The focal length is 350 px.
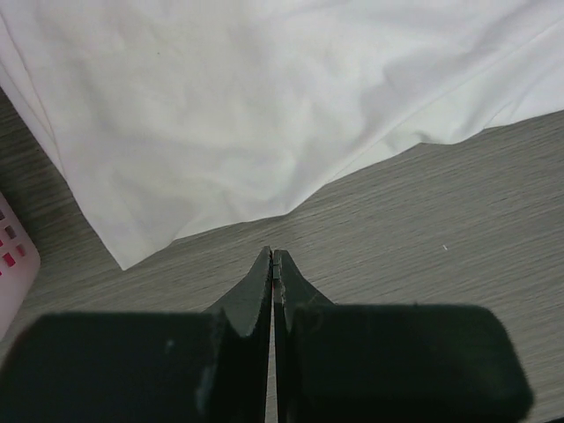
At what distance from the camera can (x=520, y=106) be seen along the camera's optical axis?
0.183 m

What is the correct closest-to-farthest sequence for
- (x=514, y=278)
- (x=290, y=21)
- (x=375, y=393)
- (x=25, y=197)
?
(x=375, y=393) < (x=290, y=21) < (x=25, y=197) < (x=514, y=278)

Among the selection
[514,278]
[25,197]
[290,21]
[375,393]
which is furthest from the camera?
[514,278]

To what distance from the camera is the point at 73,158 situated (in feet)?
0.596

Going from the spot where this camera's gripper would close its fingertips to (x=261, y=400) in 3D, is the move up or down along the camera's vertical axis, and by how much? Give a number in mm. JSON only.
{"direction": "down", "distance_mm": 18}

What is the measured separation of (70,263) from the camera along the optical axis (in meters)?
0.202

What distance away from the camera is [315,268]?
21.1 cm

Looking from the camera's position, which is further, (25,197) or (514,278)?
(514,278)

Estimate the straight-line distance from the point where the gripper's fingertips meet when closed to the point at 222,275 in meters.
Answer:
0.072

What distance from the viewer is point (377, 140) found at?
0.612 feet

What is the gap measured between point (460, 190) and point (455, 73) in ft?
0.215

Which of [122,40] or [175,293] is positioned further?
[175,293]

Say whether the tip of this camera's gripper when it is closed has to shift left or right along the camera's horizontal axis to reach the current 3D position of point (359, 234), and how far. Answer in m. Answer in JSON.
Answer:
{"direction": "right", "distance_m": 0.049}

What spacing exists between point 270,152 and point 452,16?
11.2cm

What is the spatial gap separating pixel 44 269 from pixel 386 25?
0.760ft

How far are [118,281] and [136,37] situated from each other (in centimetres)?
13.6

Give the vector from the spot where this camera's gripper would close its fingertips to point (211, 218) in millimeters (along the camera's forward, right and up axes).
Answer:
(48, -37, 16)

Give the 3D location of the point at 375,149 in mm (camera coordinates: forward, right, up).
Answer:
(189, 51, 35)

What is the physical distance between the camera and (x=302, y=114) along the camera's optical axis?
0.595ft

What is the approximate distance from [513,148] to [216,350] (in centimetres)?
21.8

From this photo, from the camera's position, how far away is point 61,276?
0.671ft

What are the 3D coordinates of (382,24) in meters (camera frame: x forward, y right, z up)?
(0.168, 0.049, 0.093)

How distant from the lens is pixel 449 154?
19.4 centimetres

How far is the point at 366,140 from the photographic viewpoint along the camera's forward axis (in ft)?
0.612

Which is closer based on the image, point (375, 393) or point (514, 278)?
point (375, 393)

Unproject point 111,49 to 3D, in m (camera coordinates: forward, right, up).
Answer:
(0.169, -0.084, 0.081)
